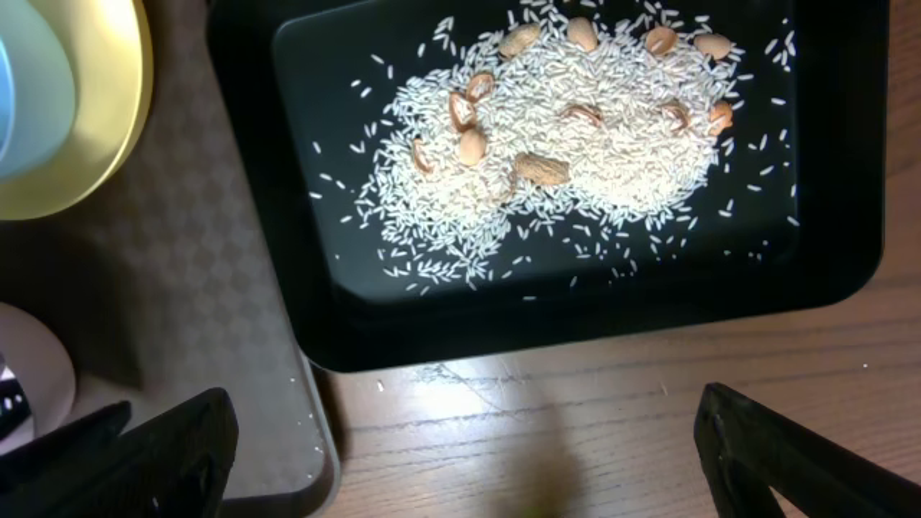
[request] State the distance between the gripper fingertips and the plate at (x=101, y=28). A rough figure will do.
[reply] 27 cm
[request] As viewed from the wrist camera, by how much is the black tray at (x=292, y=45) above or below the gripper's line? A rough figure will do.
[reply] up 7 cm
[request] To get my fingers lined up with the black tray at (x=292, y=45), which way and how far do I move sideways? A rough figure will do.
[reply] left 8 cm
[request] Is the black tray at (x=292, y=45) beyond where the jaws end up after a 30 cm advance along their pointing direction?
[reply] no
